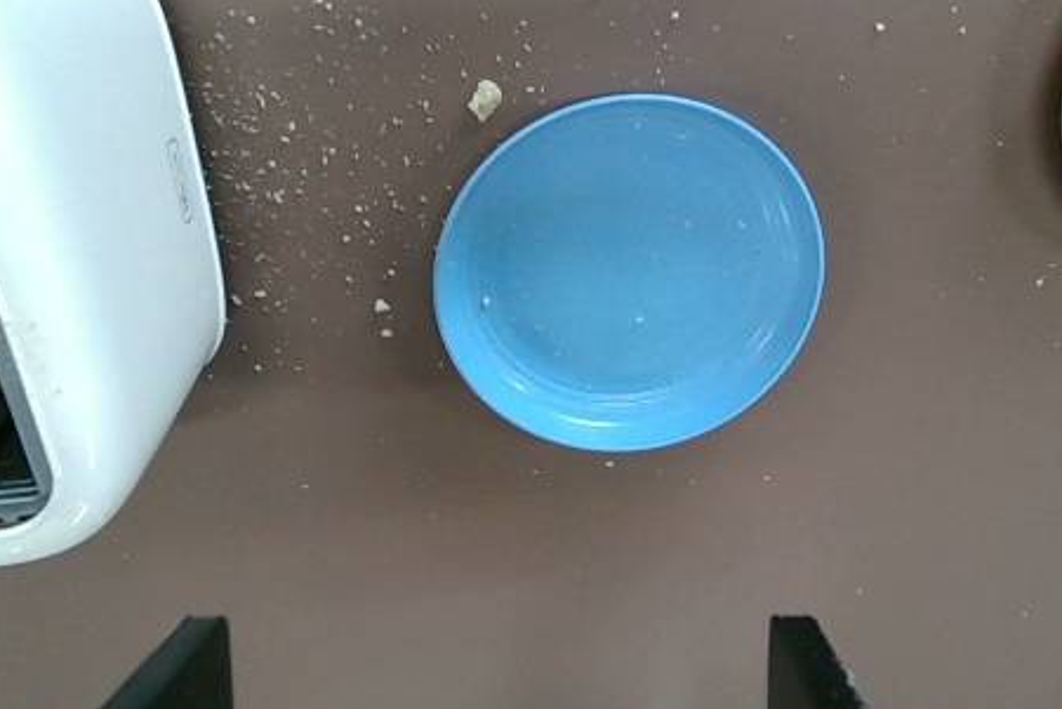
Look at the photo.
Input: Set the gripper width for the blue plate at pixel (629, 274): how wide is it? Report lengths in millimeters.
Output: 195 millimeters
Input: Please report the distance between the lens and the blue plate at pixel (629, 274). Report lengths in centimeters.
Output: 47.8 centimeters
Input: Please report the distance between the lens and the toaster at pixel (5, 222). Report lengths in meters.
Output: 0.279 meters
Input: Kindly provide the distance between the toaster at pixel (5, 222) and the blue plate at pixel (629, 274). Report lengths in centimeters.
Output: 28.7 centimeters
